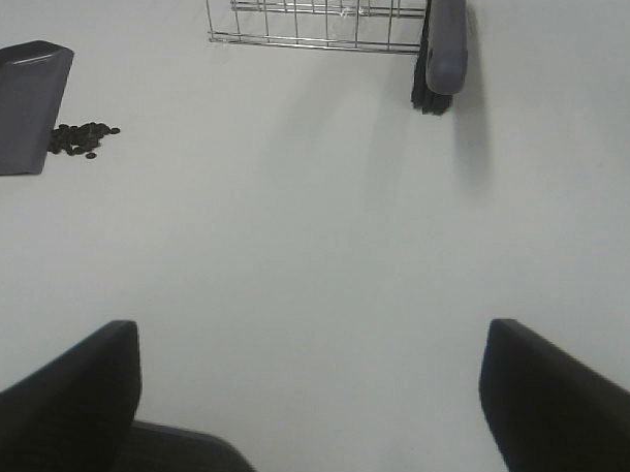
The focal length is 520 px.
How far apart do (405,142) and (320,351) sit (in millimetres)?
227

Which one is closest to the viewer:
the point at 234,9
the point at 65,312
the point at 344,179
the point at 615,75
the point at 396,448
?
the point at 396,448

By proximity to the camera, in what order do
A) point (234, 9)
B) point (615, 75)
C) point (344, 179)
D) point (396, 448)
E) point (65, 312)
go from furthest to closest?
point (234, 9), point (615, 75), point (344, 179), point (65, 312), point (396, 448)

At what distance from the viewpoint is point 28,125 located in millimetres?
514

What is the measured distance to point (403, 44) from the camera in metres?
0.591

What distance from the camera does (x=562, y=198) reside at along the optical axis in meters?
0.436

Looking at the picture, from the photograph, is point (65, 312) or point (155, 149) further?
point (155, 149)

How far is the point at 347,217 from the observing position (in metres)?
0.431

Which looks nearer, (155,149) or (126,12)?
(155,149)

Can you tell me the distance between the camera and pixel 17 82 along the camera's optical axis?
55.9cm

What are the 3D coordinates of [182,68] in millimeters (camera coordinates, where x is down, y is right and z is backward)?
(-186, -148, -572)

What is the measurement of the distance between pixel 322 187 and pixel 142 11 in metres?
0.384

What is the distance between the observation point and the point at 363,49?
1.940 ft

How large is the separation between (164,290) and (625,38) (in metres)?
0.563

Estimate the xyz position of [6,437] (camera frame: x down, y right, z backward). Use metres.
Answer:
(0.028, -0.042, -0.072)

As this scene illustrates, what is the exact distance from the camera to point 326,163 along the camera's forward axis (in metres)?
0.472

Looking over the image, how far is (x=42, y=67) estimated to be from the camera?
57.4 cm

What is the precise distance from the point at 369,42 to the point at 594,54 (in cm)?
24.4

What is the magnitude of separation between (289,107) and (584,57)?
1.065 feet

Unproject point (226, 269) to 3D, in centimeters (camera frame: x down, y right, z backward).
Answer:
(2.6, -6.9, -40.3)

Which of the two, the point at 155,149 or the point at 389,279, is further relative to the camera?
the point at 155,149

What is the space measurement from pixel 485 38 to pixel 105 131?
0.429 meters

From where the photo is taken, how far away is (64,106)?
0.535 m
